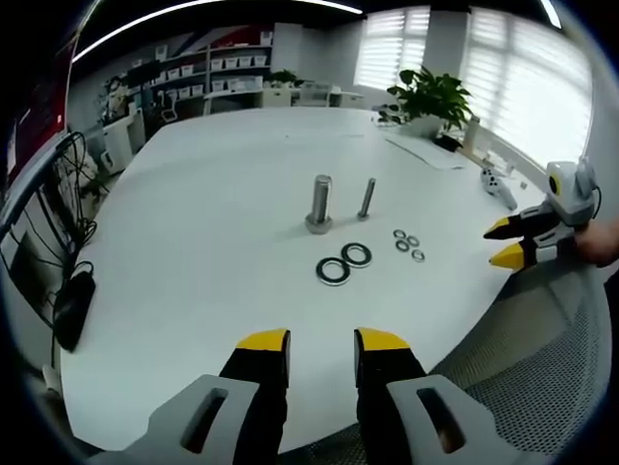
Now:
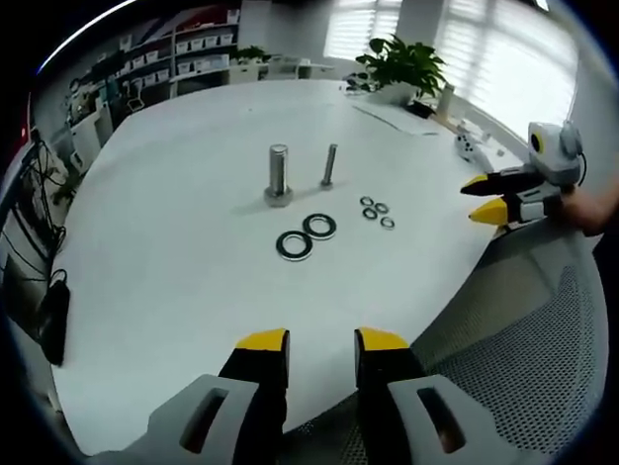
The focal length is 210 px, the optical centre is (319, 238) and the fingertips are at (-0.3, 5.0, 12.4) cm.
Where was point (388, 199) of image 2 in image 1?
[418, 232]
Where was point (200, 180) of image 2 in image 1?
[240, 200]
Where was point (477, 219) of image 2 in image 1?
[496, 263]
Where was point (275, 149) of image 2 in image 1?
[320, 180]
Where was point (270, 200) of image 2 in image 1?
[311, 227]
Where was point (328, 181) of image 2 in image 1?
[365, 213]
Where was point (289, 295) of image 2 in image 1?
[325, 317]
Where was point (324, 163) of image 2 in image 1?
[362, 196]
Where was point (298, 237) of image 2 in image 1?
[336, 264]
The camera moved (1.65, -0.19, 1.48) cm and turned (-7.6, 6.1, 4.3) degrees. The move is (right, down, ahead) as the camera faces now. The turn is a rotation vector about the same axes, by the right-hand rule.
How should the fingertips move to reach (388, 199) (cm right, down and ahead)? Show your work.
In image 1: (418, 232)
Lens distortion: small
Without the rotation = (418, 232) rotated by (7.6, -6.1, -4.3) degrees = (391, 198)
Disparity in x = 391 − 388 = 3 px, too small to triangulate
Estimated depth ≈ 27.4 cm
Right of the camera ≈ 9.5 cm
Down from the camera ≈ -5.4 cm
From the fingertips = (right, down, depth) − fingertips = (9.5, -5.4, 27.4) − (-0.3, 5.0, 12.4) = (9.8, -10.4, 15.0) cm
Would the fingertips close on that exact spot? no
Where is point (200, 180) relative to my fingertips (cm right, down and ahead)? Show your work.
In image 1: (240, 200)
Lens distortion: too large to triangulate
Estimated depth ≈ 25.3 cm
Right of the camera ≈ -16.7 cm
Down from the camera ≈ -8.1 cm
From the fingertips = (right, down, depth) − fingertips = (-16.7, -8.1, 25.3) − (-0.3, 5.0, 12.4) = (-16.4, -13.1, 12.9) cm
Would the fingertips close on that exact spot? no
